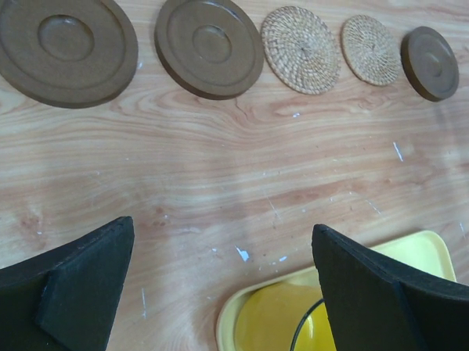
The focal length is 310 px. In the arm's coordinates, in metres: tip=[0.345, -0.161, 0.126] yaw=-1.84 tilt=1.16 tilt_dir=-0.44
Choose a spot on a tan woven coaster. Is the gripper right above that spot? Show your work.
Tan woven coaster: at (301, 47)
Going straight down, the gripper lands at: (170, 243)
Error right in the picture ≈ 0.128 m
Error up in the picture ≈ 0.224 m
Picture right, in the arm's axes = (cos(yaw), sin(yaw)) = (cos(-1.84), sin(-1.84)) = (-0.266, -0.964)
Picture up, in the arm's axes = (-sin(yaw), cos(yaw)) = (0.964, -0.266)
Move = error right × picture right + error up × picture up = 0.128 × (-0.266, -0.964) + 0.224 × (0.964, -0.266) = (0.182, -0.183) m
Target = tip + move = (0.345, -0.161) + (0.182, -0.183) = (0.527, -0.344) m
Length of the move = √(0.182² + (-0.183)²) = 0.258 m
Lined up (within 0.02 m)? 0.258 ≥ 0.02, so no
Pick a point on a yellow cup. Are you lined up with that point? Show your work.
Yellow cup: at (276, 343)
Going straight down, the gripper lands at: (170, 243)
Error right in the picture ≈ 0.058 m
Error up in the picture ≈ -0.064 m
Picture right, in the arm's axes = (cos(yaw), sin(yaw)) = (cos(-1.84), sin(-1.84)) = (-0.266, -0.964)
Picture up, in the arm's axes = (-sin(yaw), cos(yaw)) = (0.964, -0.266)
Move = error right × picture right + error up × picture up = 0.058 × (-0.266, -0.964) + (-0.064) × (0.964, -0.266) = (-0.077, -0.039) m
Target = tip + move = (0.345, -0.161) + (-0.077, -0.039) = (0.268, -0.200) m
Length of the move = √((-0.077)² + (-0.039)²) = 0.086 m
Lined up (within 0.02 m)? 0.086 ≥ 0.02, so no
